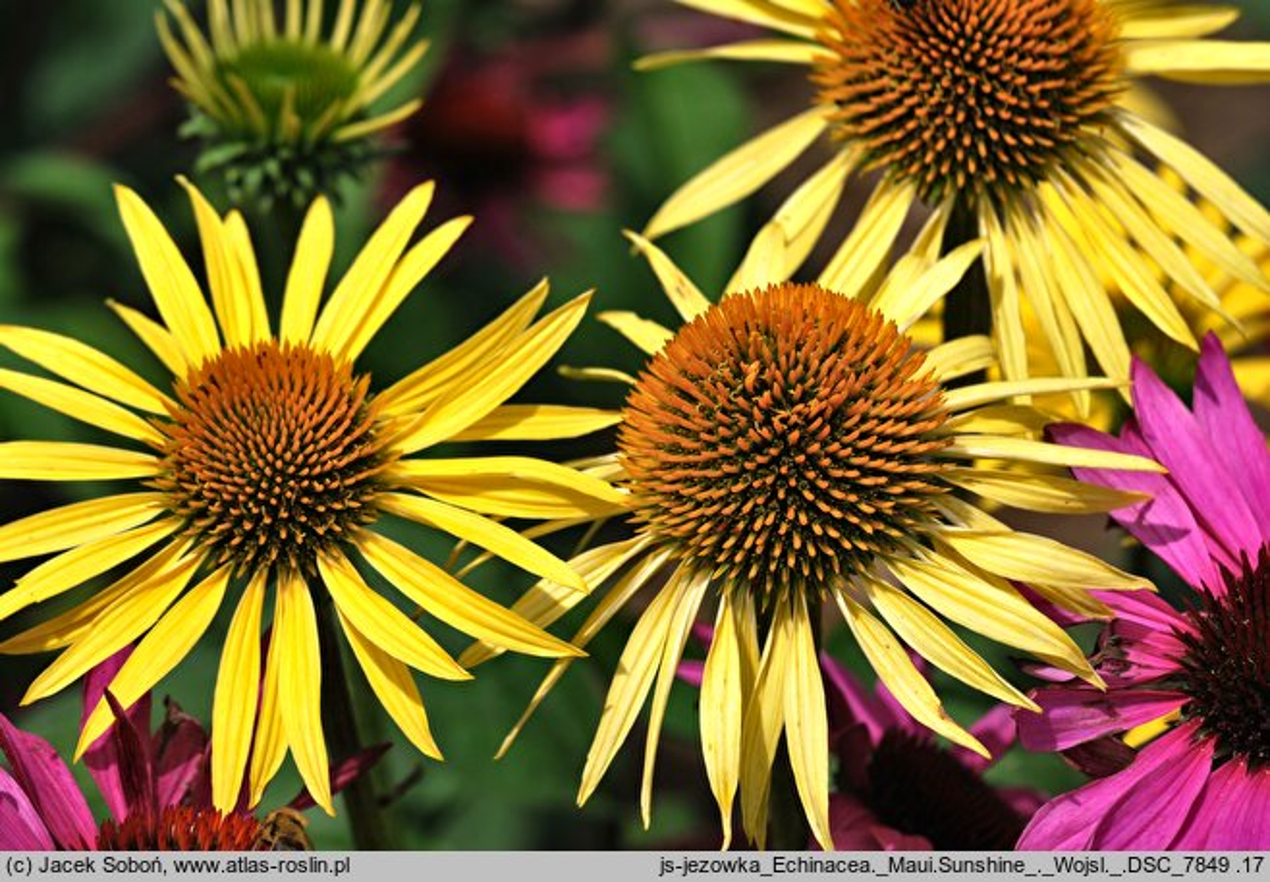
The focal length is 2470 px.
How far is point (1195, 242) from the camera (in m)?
0.327
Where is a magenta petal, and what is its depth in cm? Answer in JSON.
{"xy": [1193, 464], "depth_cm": 30.5}
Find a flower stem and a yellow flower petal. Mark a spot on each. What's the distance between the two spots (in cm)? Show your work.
Flower stem: at (348, 740), depth ≈ 30.8 cm
Yellow flower petal: at (668, 676), depth ≈ 29.0 cm
Gap across the image ≈ 4.1 cm
Depth gap = 30.8 − 29.0 = 1.8 cm
Straight-line distance = √(gap across the image² + depth gap²) = √(4.1² + 1.8²) = 4.5 cm
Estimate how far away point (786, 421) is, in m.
0.292
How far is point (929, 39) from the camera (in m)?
0.331
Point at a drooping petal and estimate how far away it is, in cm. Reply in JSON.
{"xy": [236, 695], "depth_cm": 29.3}
